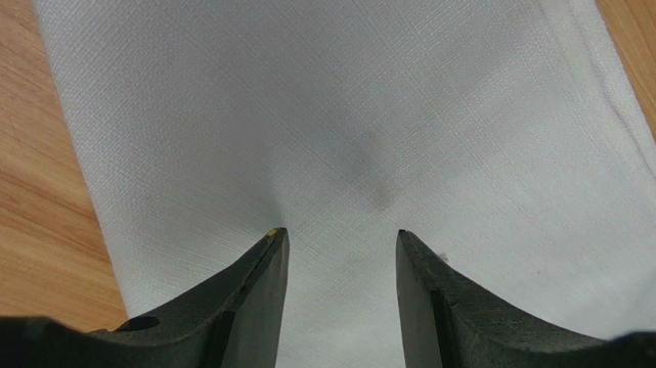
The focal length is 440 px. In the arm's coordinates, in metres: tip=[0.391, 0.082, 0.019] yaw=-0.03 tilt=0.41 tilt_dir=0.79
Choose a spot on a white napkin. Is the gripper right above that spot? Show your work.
White napkin: pixel (345, 87)
Spot straight below the gripper: (332, 218)
Error right in the image ≈ 0.004 m
Error up in the image ≈ 0.049 m
Image right, in the arm's axes = (cos(yaw), sin(yaw)) = (cos(-0.03), sin(-0.03)) = (1.000, -0.030)
Image up, in the arm's axes = (-sin(yaw), cos(yaw)) = (0.030, 1.000)
Move = error right · image right + error up · image up = 0.004 · (1.000, -0.030) + 0.049 · (0.030, 1.000) = (0.005, 0.049) m
Goal = tip + move = (0.391, 0.082) + (0.005, 0.049) = (0.396, 0.131) m
Distance to move = √(0.005² + 0.049²) = 0.049 m
Lined up (within 0.02 m)? 0.049 ≥ 0.02, so no
